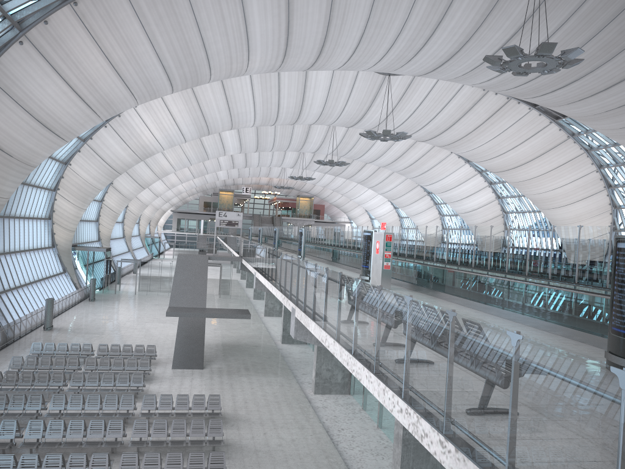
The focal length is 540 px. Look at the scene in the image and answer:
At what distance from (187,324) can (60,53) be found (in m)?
14.3

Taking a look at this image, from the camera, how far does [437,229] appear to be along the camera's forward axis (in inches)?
782

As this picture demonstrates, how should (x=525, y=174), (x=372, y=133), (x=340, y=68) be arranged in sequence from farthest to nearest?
(x=525, y=174) > (x=372, y=133) > (x=340, y=68)

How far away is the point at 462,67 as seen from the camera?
3186 centimetres

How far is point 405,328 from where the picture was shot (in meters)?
5.58

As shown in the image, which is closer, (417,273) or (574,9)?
(417,273)

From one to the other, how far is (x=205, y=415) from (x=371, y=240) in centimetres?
818

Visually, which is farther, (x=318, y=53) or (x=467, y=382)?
(x=318, y=53)

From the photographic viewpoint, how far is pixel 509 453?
3.61m

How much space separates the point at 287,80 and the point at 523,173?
24.7 m

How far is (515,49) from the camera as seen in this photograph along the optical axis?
21.3 meters

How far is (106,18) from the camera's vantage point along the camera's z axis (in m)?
22.6

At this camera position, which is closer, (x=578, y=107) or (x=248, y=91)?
(x=578, y=107)

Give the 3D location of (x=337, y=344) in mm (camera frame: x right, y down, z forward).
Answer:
(389, 1685, 8322)

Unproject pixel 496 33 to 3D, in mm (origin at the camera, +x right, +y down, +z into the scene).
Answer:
(9530, -10384, 28031)

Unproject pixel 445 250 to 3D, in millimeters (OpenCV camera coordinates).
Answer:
(4688, 571, 19113)

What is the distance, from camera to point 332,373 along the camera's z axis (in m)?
22.7

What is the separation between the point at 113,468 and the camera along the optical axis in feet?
47.5

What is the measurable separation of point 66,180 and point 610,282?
3976 centimetres

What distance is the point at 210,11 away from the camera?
79.0 ft

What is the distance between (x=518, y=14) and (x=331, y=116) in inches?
897

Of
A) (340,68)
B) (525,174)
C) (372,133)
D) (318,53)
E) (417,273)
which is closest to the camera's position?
(417,273)

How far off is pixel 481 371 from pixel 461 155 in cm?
5311
